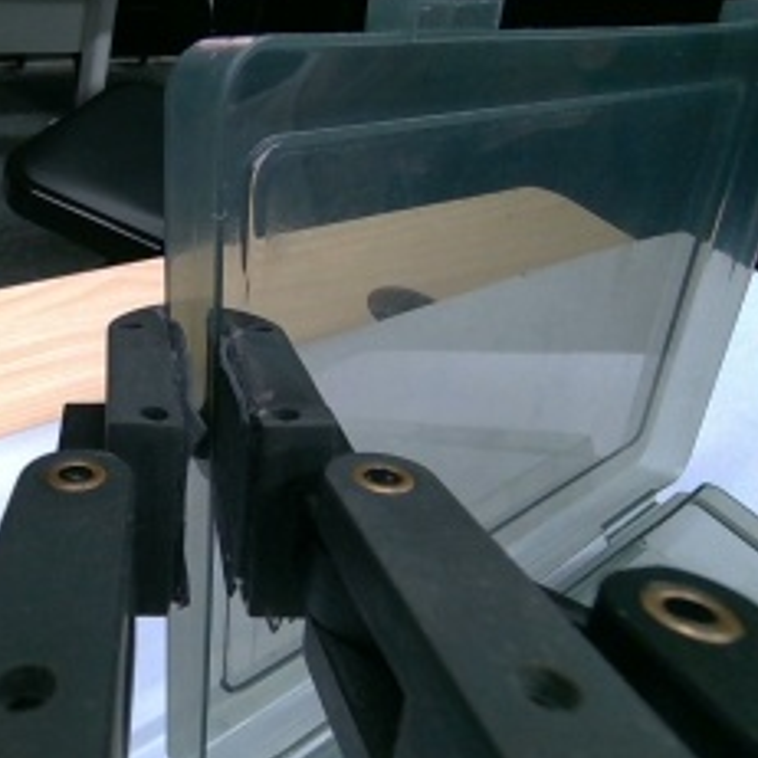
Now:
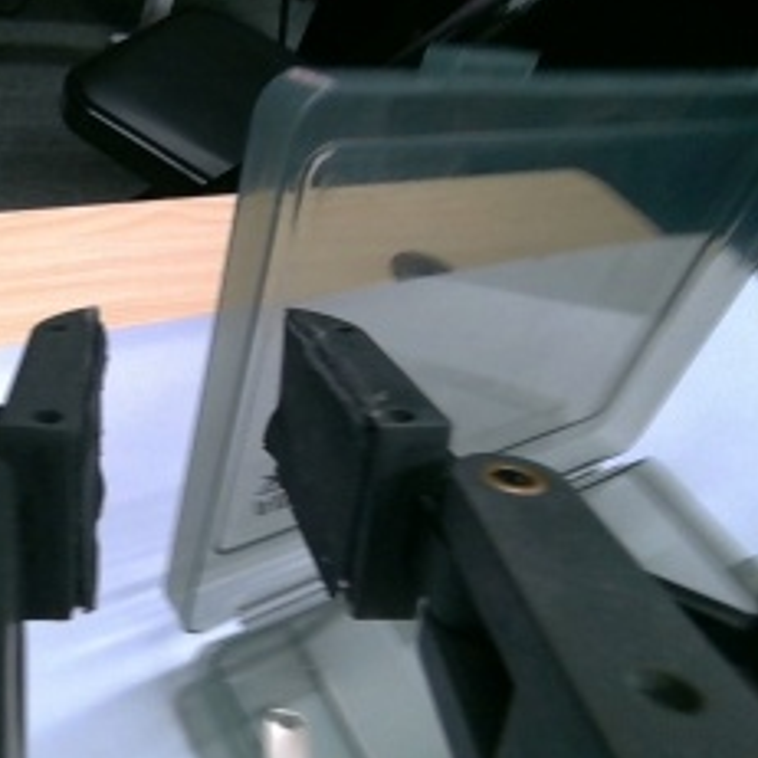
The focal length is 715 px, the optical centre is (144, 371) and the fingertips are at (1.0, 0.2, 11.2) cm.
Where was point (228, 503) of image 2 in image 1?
[226, 623]
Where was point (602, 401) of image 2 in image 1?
[636, 426]
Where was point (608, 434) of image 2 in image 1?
[652, 462]
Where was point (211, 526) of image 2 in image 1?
[212, 652]
